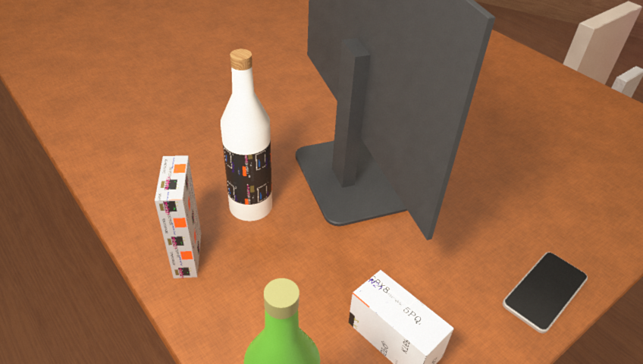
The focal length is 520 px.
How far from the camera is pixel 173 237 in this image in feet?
2.457

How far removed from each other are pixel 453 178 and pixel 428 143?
0.361m

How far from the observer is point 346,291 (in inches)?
31.87

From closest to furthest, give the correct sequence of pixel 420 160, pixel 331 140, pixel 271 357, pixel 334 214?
pixel 271 357 < pixel 420 160 < pixel 334 214 < pixel 331 140

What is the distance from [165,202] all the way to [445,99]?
1.265ft

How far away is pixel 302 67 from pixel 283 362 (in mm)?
924

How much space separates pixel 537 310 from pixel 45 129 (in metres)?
0.980

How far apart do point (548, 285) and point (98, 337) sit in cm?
144.1

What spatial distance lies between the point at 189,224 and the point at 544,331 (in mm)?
540

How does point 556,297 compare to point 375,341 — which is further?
point 556,297

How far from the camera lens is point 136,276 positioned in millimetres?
812

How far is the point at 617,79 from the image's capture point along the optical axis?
1.906m

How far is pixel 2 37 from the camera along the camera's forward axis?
4.367ft

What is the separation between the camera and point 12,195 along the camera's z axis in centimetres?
215.7

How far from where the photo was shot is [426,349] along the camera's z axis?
659 millimetres

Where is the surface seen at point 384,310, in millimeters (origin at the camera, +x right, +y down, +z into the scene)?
(83, 171, 698)

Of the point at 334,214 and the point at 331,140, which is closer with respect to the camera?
the point at 334,214

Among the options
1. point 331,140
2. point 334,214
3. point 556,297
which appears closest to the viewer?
point 556,297

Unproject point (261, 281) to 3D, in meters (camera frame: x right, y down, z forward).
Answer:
(-0.094, 0.156, 0.816)

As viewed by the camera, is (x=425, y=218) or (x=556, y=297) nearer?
(x=425, y=218)

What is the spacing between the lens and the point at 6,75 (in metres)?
1.205

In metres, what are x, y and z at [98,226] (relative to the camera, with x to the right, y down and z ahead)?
(-0.377, 0.075, 0.884)

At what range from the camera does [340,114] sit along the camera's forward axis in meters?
0.898
